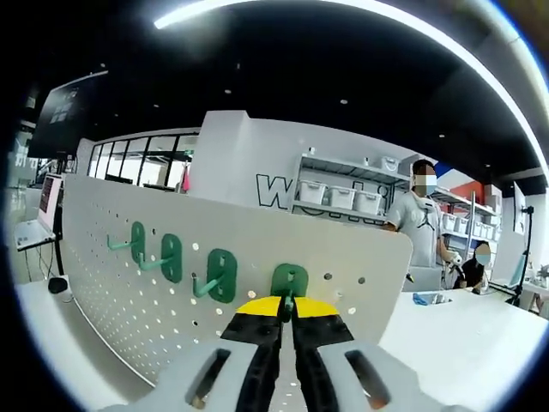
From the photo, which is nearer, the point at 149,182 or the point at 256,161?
the point at 256,161

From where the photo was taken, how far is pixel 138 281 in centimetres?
14.0

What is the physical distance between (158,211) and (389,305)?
212mm

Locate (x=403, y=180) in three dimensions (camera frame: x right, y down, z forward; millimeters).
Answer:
(1641, -405, 2070)

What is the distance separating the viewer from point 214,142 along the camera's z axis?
2543 millimetres

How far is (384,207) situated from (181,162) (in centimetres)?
392.5

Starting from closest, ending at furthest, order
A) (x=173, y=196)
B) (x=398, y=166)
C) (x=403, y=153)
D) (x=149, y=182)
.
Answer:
1. (x=173, y=196)
2. (x=398, y=166)
3. (x=403, y=153)
4. (x=149, y=182)

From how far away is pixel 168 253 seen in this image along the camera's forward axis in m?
0.133

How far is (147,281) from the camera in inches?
5.42

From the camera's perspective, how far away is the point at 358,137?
2546mm

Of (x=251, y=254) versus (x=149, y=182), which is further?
(x=149, y=182)

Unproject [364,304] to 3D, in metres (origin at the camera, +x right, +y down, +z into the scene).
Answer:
(0.062, 0.071, 0.115)

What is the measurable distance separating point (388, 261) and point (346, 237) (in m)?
0.039

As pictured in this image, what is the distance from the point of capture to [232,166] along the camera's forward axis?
2494 millimetres

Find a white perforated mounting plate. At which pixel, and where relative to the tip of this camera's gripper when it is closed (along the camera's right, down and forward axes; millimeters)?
(137, 292), offset (-176, 37, 13)

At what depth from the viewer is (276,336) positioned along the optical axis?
0.061m

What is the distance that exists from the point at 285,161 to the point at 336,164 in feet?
2.727

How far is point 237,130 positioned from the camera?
253.7 centimetres
